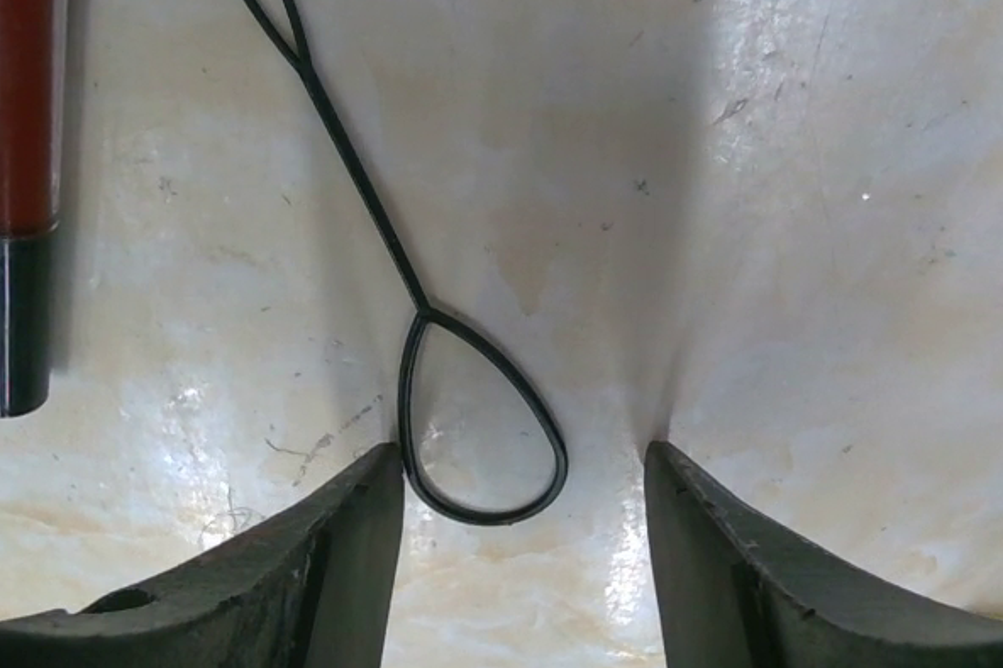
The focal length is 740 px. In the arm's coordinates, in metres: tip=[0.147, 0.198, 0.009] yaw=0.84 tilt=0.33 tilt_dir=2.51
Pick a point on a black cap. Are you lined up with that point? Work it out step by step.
Black cap: pixel (0, 263)
Going straight down, the gripper lands at: (523, 450)
Error right in the picture ≈ -0.082 m
Error up in the picture ≈ 0.046 m
Picture right, in the arm's axes = (cos(yaw), sin(yaw)) = (cos(0.84), sin(0.84)) = (0.667, 0.745)
Picture up, in the arm's axes = (-sin(yaw), cos(yaw)) = (-0.745, 0.667)
Move = error right × picture right + error up × picture up = -0.082 × (0.667, 0.745) + 0.046 × (-0.745, 0.667) = (-0.089, -0.030) m
Goal = tip + move = (0.147, 0.198) + (-0.089, -0.030) = (0.058, 0.168) m
Distance to move = √((-0.089)² + (-0.030)²) = 0.094 m
Lined up (within 0.02 m)? 0.094 ≥ 0.02, so no
